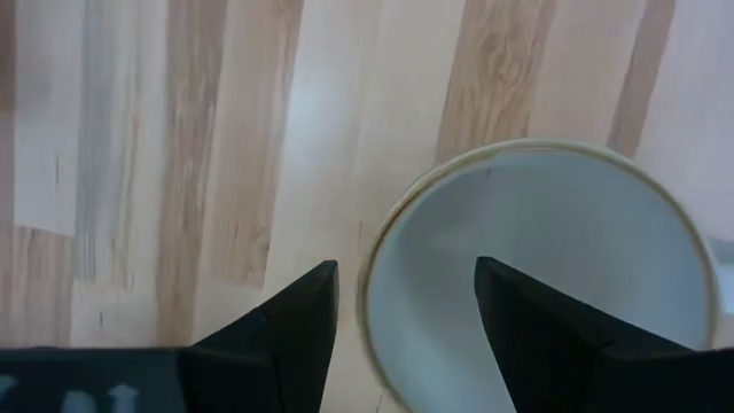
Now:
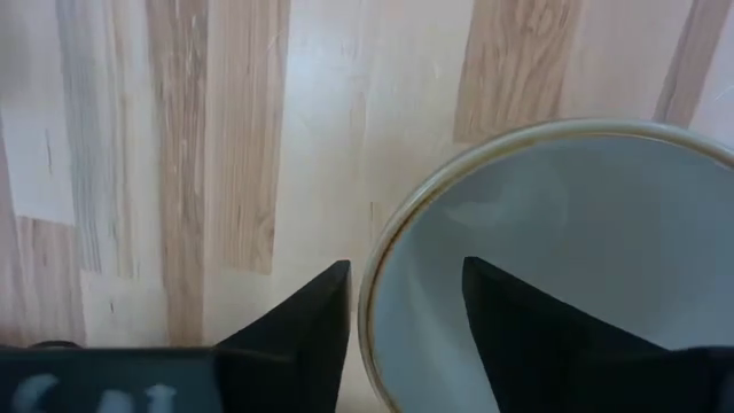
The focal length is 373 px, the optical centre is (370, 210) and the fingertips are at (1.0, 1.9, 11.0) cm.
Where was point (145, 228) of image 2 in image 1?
[143, 240]
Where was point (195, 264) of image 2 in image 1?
[190, 275]
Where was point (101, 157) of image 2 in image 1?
[108, 173]
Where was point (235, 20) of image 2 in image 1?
[247, 56]
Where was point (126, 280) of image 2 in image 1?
[119, 289]
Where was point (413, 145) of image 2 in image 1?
[399, 172]
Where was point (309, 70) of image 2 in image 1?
[310, 105]
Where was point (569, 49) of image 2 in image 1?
[533, 94]
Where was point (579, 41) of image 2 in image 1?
[542, 88]
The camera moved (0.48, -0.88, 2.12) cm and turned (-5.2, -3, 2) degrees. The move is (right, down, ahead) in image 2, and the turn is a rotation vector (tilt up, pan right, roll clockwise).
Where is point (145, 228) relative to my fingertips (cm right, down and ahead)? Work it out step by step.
Same point in image 1: (143, 240)
Lens distortion: small
Without the rotation = (143, 240) rotated by (5.2, 3, -2) degrees = (170, 213)
Disparity in x = 170 - 145 = 25 px
Pixels from centre = 170 - 370 = -200 px
Depth = (focal length * move right - pixels from centre * move ahead) / disparity = (373 * 0.48 - (-200) * 2.12) / 25 = (179.04 - (-424)) / 25 = 603.04 / 25 = 24.1 cm
Right of the camera ~ -14.8 cm
Down from the camera ~ 1.2 cm
Offset = (right, down, depth) - fingertips = (-14.8, 1.2, 24.1) - (1.0, 1.9, 11.0) = (-15.8, -0.7, 13.1) cm
Would the fingertips close on that exact spot? no
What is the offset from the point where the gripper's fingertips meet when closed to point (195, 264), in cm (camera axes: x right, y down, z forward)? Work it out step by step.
Same point in image 1: (190, 275)
Lens distortion: small
Without the rotation = (190, 275) rotated by (5.2, 3, -2) degrees = (217, 245)
Disparity in x = 217 - 195 = 22 px
Pixels from centre = 217 - 370 = -153 px
Depth = (focal length * move right - pixels from centre * move ahead) / disparity = (373 * 0.48 - (-153) * 2.12) / 22 = (179.04 - (-324.36)) / 22 = 503.4 / 22 = 22.9 cm
Right of the camera ~ -10.9 cm
Down from the camera ~ 3.4 cm
Offset = (right, down, depth) - fingertips = (-10.9, 3.4, 22.9) - (1.0, 1.9, 11.0) = (-11.9, 1.5, 11.9) cm
Would the fingertips close on that exact spot? no
